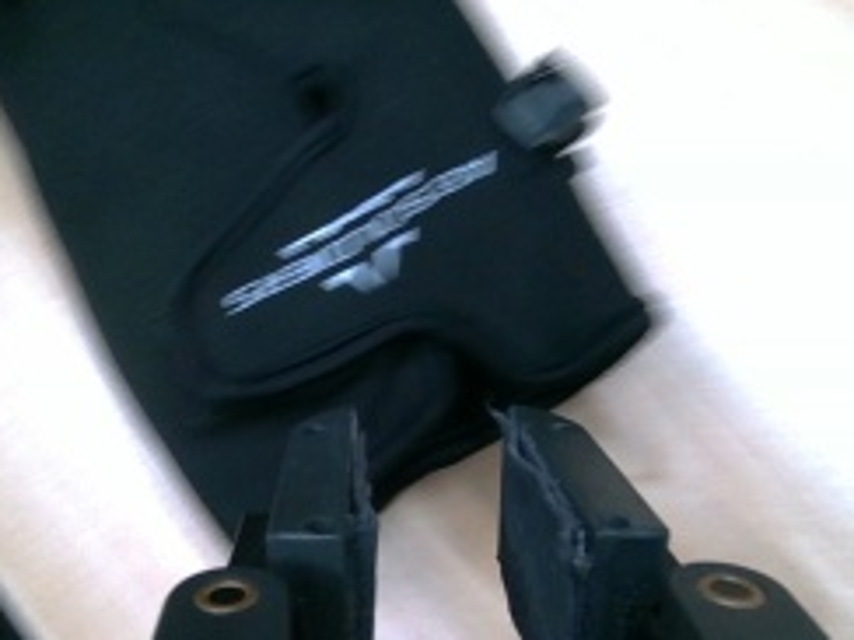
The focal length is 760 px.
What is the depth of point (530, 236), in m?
0.138
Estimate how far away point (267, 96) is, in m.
0.163
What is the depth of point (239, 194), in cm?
15.7
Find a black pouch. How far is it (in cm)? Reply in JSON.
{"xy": [337, 253], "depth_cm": 14.0}
